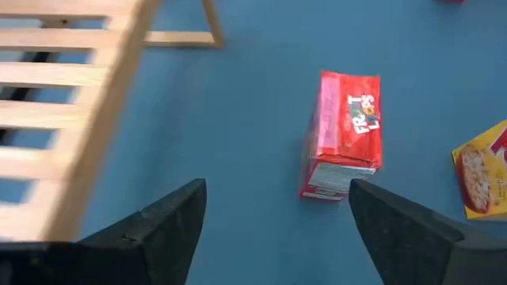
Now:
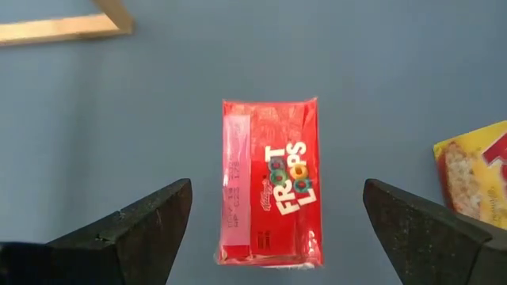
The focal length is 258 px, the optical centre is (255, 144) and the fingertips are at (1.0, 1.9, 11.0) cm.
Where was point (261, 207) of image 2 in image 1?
[344, 128]
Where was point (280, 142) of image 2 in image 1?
[357, 94]
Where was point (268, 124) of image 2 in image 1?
[350, 84]
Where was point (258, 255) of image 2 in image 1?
[341, 155]
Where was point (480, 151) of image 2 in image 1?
[489, 146]
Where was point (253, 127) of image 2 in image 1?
[340, 85]
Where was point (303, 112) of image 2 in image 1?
[371, 81]
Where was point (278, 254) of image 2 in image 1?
[354, 156]
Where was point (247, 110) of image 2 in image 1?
[337, 76]
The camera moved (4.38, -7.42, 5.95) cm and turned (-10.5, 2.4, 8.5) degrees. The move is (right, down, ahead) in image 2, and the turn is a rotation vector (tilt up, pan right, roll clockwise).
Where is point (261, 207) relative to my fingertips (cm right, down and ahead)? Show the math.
In image 1: (344, 128)
Lens distortion: small
Without the rotation = (344, 128) rotated by (10.5, -2.4, -8.5) degrees = (328, 68)
Shift in y = 68 − 207 = -139 px
Pixels from centre = 68 − 144 = -76 px
Depth = (focal length × move down − pixels from centre × move ahead) ÷ shift = (258 × (-7.42) − (-76) × 5.95) ÷ (-139) = (-1914.36 − (-452.2)) ÷ (-139) = -1462.16 ÷ (-139) = 10.5 cm
Right of the camera = (x − centre x) × depth ÷ focal length = (261 − 255) × 10.5 ÷ 258 = 0.2 cm
Down from the camera = (y − centre y) × depth ÷ focal length = (207 − 144) × 10.5 ÷ 258 = 2.6 cm
Offset = (right, down, depth) − fingertips = (0.2, 2.6, 10.5) − (1.0, 1.9, 11.0) = (-0.8, 0.7, -0.5) cm
Between the fingers? yes
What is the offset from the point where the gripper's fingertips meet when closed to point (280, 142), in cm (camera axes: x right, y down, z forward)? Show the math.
In image 1: (357, 94)
Lens distortion: small
Without the rotation = (357, 94) rotated by (10.5, -2.4, -8.5) degrees = (338, 29)
Shift in y = 29 − 142 = -113 px
Pixels from centre = 29 − 144 = -115 px
Depth = (focal length × move down − pixels from centre × move ahead) ÷ shift = (258 × (-7.42) − (-115) × 5.95) ÷ (-113) = (-1914.36 − (-684.25)) ÷ (-113) = -1230.11 ÷ (-113) = 10.9 cm
Right of the camera = (x − centre x) × depth ÷ focal length = (280 − 255) × 10.9 ÷ 258 = 1.1 cm
Down from the camera = (y − centre y) × depth ÷ focal length = (142 − 144) × 10.9 ÷ 258 = -0.1 cm
Offset = (right, down, depth) − fingertips = (1.1, -0.1, 10.9) − (1.0, 1.9, 11.0) = (0.1, -2.0, -0.1) cm
Between the fingers? no
